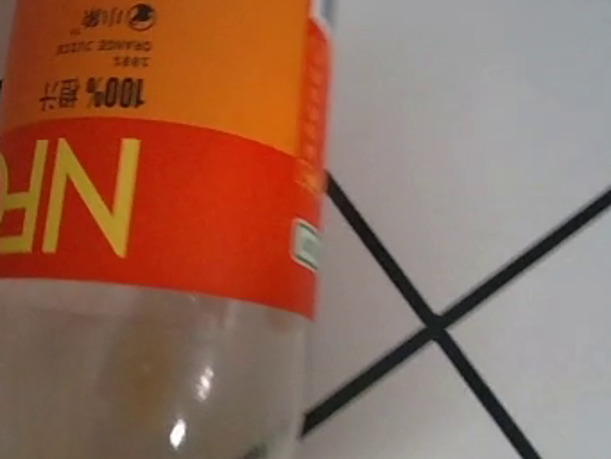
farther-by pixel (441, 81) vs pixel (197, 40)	7.9 cm
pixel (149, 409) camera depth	9.7 cm
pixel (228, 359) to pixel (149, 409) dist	1.3 cm
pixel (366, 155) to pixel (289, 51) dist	6.3 cm
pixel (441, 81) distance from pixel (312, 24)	7.3 cm
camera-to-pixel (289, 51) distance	11.1 cm
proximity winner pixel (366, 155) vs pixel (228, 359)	pixel (228, 359)
